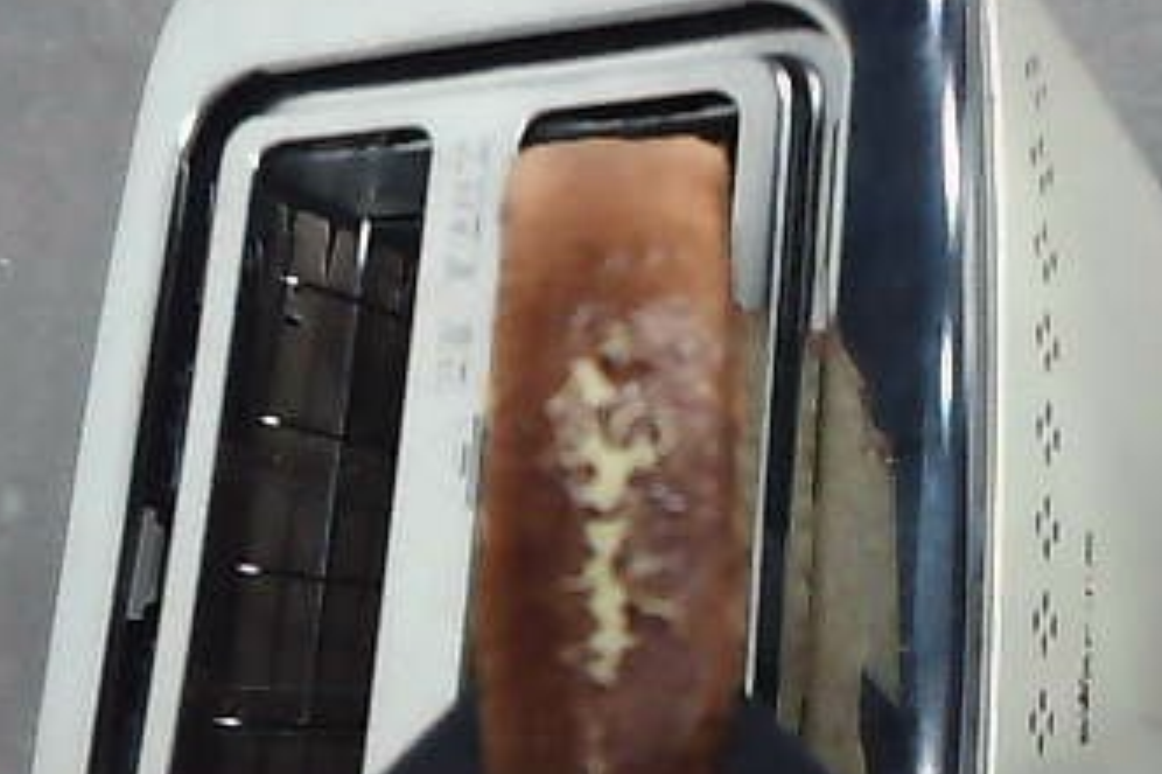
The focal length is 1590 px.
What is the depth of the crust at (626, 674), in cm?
10.6
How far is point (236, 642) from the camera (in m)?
0.271
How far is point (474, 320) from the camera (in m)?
0.244
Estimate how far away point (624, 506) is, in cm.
10.0
